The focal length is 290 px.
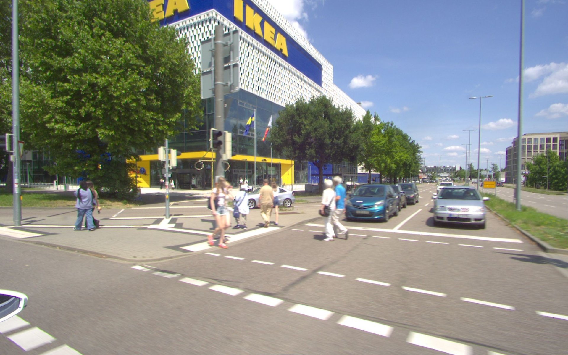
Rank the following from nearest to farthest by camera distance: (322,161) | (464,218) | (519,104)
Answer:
(464,218) < (519,104) < (322,161)

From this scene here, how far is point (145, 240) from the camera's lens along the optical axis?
7.84m

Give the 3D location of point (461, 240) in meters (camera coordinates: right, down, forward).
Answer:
(4.80, 1.51, 7.89)

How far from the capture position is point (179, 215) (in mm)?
14351

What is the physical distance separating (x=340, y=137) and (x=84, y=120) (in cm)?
2192

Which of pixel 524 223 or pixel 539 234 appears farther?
pixel 524 223

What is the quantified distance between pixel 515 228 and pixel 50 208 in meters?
22.8

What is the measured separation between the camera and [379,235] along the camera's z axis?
28.8ft

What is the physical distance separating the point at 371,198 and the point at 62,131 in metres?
19.3

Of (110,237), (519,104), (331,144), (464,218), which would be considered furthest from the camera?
(331,144)

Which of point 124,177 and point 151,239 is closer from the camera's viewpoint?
point 151,239

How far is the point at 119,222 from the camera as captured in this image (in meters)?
11.5

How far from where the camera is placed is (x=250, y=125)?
36.2 metres

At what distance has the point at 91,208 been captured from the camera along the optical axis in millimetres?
9696

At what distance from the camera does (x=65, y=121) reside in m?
19.3

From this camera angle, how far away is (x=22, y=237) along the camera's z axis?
26.7 ft

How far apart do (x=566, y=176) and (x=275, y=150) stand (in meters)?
60.9

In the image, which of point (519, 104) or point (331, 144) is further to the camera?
point (331, 144)

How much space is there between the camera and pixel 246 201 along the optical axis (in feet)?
33.5

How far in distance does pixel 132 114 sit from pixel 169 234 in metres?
14.0

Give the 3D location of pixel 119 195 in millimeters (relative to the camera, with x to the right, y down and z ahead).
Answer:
(-12344, 874, 21719)

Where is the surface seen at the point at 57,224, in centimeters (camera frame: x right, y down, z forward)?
(-842, 150, 1077)

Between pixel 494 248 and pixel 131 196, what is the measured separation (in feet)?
76.3
